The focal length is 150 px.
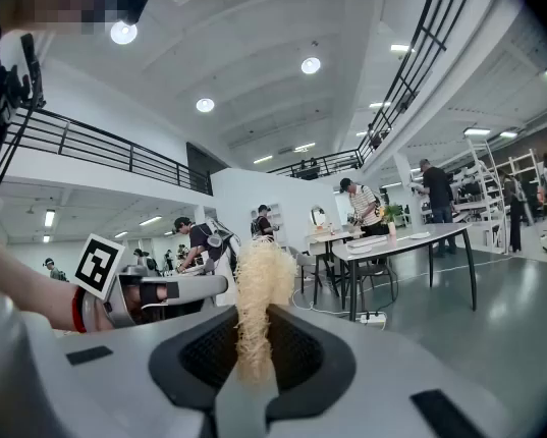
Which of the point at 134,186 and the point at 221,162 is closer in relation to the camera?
the point at 134,186

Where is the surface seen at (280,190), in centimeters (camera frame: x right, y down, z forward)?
(22.0, -84.6, 464.9)

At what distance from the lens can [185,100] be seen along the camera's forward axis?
3.396 m

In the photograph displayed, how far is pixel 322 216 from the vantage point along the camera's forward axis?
439.9cm

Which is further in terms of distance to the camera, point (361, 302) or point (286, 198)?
point (286, 198)

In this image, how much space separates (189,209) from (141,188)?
1.704 meters

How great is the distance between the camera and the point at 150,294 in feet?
0.421

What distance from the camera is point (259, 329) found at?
9.1cm

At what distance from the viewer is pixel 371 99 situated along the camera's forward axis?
3.647 metres

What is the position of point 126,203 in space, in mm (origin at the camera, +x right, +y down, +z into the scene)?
(-3253, -392, 2586)

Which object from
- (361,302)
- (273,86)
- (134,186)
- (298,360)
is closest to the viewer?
(298,360)

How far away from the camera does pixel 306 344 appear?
0.197ft

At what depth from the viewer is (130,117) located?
102.39 inches

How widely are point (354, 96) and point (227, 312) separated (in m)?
5.849

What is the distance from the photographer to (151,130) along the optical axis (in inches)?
126.60

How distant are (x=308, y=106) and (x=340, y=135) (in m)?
1.794

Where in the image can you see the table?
(404, 244)

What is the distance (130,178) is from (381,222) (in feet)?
15.655
